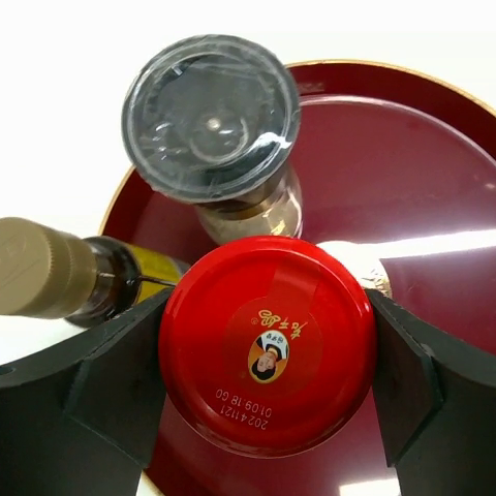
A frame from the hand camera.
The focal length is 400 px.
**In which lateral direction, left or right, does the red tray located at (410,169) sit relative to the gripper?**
Right

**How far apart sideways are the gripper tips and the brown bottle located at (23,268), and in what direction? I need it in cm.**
6.8 centimeters left

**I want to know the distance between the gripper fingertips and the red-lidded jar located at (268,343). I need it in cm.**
4.5 centimeters

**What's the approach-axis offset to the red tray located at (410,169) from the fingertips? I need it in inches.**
5.2 inches

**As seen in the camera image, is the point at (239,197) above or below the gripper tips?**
Above

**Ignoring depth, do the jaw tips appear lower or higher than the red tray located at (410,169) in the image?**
Lower

